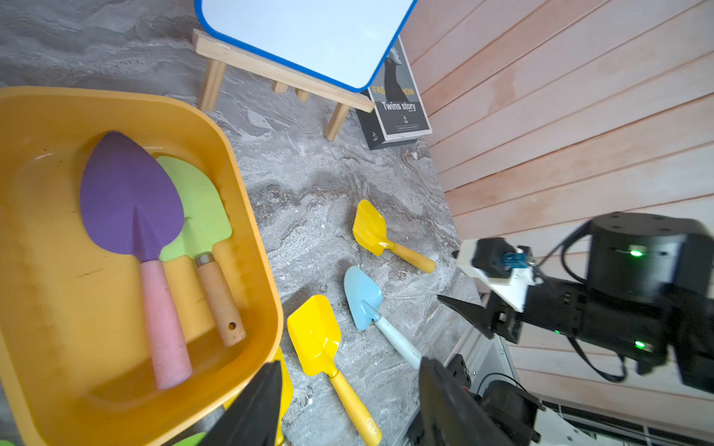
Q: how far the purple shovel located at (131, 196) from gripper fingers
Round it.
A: 10 in
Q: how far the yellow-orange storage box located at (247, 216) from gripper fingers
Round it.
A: 7 in
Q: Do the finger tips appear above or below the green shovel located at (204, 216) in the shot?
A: below
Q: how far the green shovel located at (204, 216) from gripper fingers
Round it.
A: 9 in
